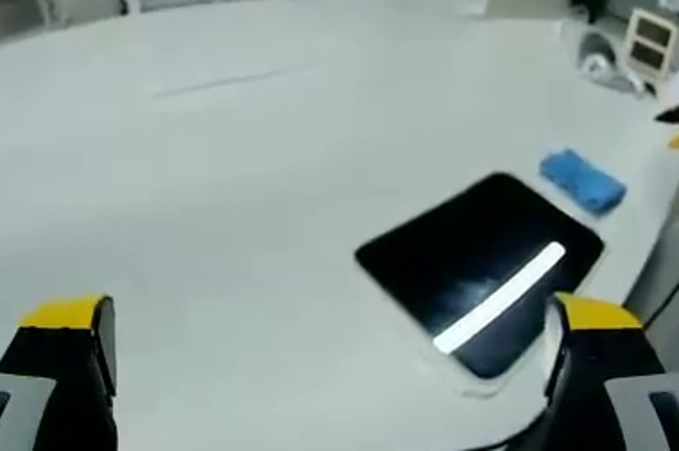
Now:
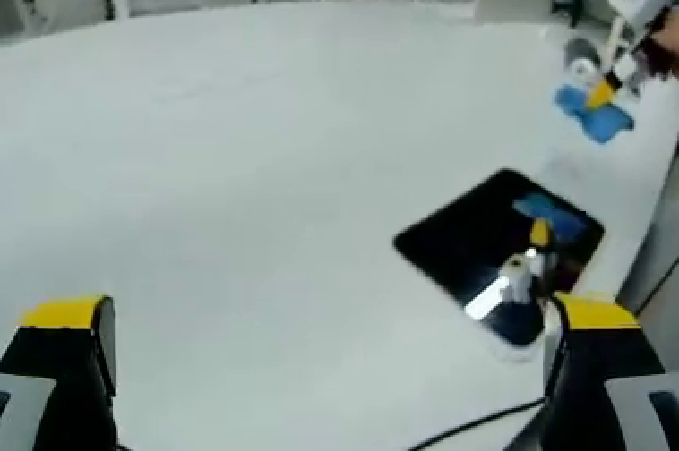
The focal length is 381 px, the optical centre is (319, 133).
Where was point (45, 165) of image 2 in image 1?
[31, 159]
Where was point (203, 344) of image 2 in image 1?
[146, 344]
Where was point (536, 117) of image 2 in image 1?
[543, 117]
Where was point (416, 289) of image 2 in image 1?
[377, 303]
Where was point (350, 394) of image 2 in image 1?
[285, 412]
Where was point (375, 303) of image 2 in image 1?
[329, 316]
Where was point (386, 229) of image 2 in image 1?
[354, 236]
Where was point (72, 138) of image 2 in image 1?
[59, 133]
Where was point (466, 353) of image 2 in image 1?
[426, 382]
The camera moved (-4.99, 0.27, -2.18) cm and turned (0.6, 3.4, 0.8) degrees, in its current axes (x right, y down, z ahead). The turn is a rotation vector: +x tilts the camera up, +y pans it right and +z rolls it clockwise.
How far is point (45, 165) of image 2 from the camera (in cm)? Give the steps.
Same point in image 1: (31, 159)
Lens distortion: too large to triangulate
Estimated depth ≈ 38.2 cm
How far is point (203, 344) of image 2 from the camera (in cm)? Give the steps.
Same point in image 1: (146, 344)
Lens distortion: too large to triangulate
Estimated depth ≈ 23.1 cm
